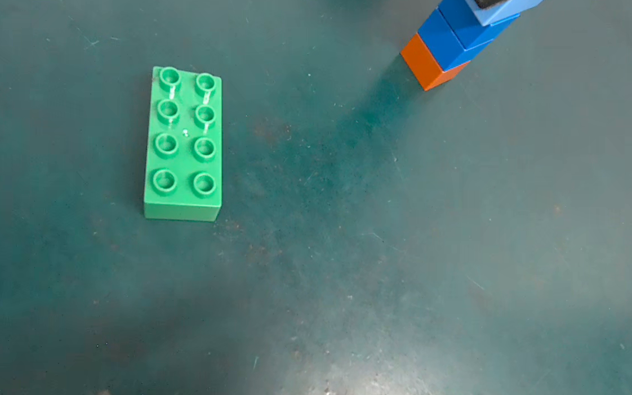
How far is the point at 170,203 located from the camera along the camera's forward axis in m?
0.152

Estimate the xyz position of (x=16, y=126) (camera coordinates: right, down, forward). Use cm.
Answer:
(-12.9, -2.8, 15.6)

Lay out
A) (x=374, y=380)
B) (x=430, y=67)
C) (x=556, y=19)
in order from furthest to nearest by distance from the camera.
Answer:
(x=556, y=19)
(x=430, y=67)
(x=374, y=380)

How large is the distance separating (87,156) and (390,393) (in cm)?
17.1

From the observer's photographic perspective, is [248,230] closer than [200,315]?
No

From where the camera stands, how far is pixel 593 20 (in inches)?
15.06

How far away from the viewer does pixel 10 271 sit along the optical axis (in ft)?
0.449

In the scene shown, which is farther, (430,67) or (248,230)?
(430,67)

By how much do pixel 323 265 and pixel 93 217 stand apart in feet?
0.345

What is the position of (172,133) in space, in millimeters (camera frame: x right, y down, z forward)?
(-62, -25, 161)

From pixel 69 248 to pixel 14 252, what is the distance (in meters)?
0.019

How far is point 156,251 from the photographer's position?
15.9 cm

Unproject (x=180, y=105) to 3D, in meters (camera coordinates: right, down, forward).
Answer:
(-0.061, -0.038, 0.168)

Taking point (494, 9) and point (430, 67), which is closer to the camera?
point (494, 9)

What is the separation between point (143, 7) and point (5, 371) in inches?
6.73

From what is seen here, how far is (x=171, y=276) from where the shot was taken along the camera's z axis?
6.22 inches

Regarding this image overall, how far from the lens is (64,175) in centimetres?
15.6

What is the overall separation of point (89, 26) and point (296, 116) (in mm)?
112

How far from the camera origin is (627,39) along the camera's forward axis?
0.394 meters

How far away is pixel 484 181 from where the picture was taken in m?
0.250

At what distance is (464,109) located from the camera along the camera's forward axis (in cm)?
26.7

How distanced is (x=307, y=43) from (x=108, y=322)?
0.179 metres

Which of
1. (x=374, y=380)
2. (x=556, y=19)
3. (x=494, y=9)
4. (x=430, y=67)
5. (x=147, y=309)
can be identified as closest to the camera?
(x=147, y=309)
